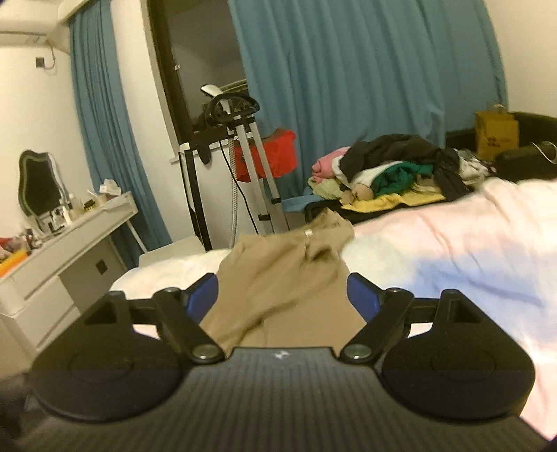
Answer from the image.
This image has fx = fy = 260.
Operator: The white dresser @ (63,250) and pixel (84,221): which is further from the camera?
Robot: Pixel (84,221).
Operator: How much farther than the tripod stand @ (251,167) is pixel (286,24) from the camera? Report lengths in cm.
Robot: 19.6 centimeters.
Operator: Give the depth of pixel (324,203) relative to the camera. Report lengths in cm.
Robot: 125.6 centimeters.
Operator: What's the camera's distance to pixel (269,208)? Report lengths in cm.
Robot: 118.0 centimeters.
Operator: How far away does pixel (196,113) sit from the point where this was shot? Report lengths in cm.
Robot: 169.8 centimeters.
Operator: Work out how far the tripod stand @ (251,167) is from pixel (269,208). Report lengths in cm.
Robot: 22.8 centimeters.
